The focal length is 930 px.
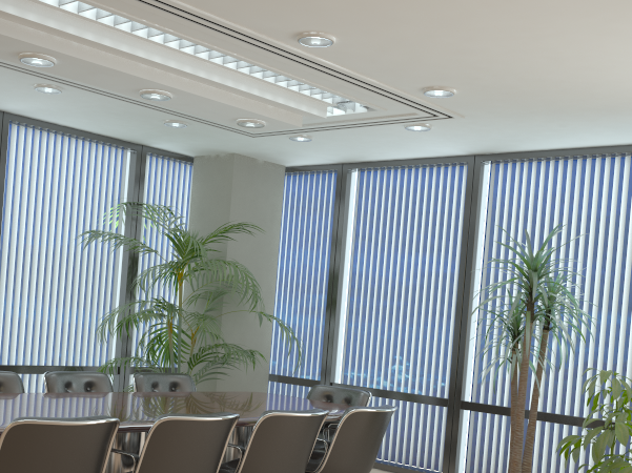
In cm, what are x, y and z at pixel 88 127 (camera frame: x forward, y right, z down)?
(868, -213, -102)

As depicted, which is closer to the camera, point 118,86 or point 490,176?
point 118,86

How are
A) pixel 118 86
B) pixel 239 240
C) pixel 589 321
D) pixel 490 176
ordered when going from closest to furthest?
pixel 118 86 < pixel 589 321 < pixel 490 176 < pixel 239 240

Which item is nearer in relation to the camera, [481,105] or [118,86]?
[118,86]

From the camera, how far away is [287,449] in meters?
5.63

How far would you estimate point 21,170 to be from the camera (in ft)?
27.8

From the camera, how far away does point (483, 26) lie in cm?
512

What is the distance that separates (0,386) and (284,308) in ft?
13.5

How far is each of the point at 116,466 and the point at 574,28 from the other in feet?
12.4

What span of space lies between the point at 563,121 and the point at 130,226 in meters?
4.31

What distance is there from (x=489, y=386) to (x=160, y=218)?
12.2ft

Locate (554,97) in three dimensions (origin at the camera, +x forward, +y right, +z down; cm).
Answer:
(650, 159, -92)

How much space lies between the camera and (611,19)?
16.1 feet

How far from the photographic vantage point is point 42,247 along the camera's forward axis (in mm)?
8592

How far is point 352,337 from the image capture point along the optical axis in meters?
9.50

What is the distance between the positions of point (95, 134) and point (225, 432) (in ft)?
15.2

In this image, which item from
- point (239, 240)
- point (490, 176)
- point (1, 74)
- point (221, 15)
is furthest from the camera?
point (239, 240)

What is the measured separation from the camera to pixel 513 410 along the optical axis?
7.49m

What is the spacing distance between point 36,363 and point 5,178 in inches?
68.8

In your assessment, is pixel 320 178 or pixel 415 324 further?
pixel 320 178

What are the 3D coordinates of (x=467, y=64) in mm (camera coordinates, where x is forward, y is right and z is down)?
(5845, 907, -1030)

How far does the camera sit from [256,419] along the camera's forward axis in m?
6.01

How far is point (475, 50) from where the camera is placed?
219 inches
